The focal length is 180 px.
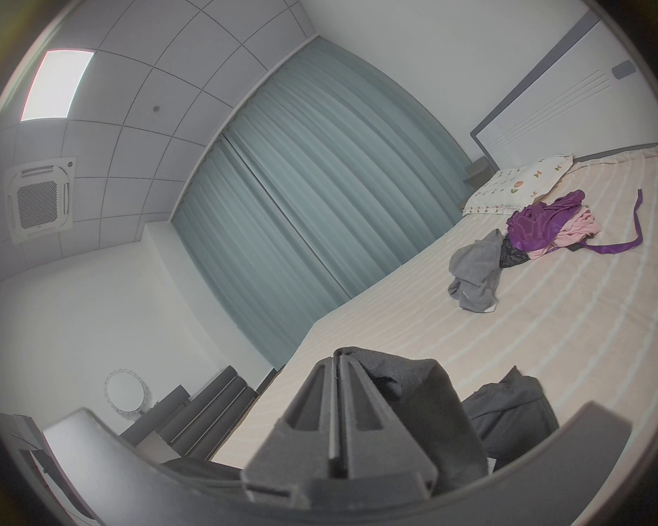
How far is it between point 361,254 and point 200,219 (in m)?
2.183

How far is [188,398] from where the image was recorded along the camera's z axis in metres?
1.347

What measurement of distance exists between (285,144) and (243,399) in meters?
2.916

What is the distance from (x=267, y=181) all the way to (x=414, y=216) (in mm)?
1489

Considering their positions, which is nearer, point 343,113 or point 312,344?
point 312,344

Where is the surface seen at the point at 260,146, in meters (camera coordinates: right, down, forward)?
(-0.742, -1.256, 1.709)

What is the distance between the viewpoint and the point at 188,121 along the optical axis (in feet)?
4.495

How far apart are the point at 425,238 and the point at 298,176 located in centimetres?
132.0

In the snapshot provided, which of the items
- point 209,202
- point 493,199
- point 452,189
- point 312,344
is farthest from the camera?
point 209,202

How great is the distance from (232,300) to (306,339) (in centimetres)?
147.7

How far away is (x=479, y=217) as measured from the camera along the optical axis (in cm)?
87.3

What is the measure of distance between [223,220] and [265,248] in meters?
0.708

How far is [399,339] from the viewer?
1.821 feet

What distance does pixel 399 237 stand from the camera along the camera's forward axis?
1.549 metres

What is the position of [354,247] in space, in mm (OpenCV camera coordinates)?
(238, -147, 1679)

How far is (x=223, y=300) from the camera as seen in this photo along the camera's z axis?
2.336 meters

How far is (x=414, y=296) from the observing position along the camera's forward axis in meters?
0.737

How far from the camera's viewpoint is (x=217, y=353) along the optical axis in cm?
198.7

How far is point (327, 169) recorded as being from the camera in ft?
5.212

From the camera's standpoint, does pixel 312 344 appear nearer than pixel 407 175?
Yes

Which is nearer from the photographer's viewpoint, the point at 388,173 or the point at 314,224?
the point at 388,173

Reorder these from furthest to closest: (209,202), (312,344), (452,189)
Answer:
(209,202) → (452,189) → (312,344)

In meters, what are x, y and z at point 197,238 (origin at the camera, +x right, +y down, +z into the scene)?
(-1.852, -0.353, 2.247)
